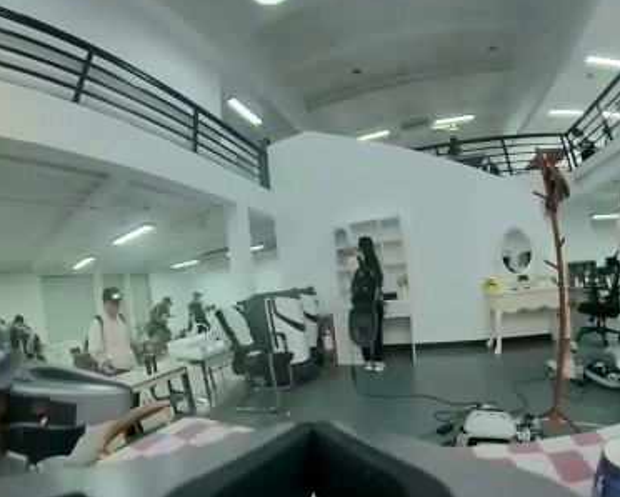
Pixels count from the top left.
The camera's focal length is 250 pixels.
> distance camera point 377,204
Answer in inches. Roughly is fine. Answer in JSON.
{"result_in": 142}
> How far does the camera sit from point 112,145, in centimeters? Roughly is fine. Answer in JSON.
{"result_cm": 189}
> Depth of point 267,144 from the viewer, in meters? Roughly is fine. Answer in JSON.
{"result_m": 4.79}
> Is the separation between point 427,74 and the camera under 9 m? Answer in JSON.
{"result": true}
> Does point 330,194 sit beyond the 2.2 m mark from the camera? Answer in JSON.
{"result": true}
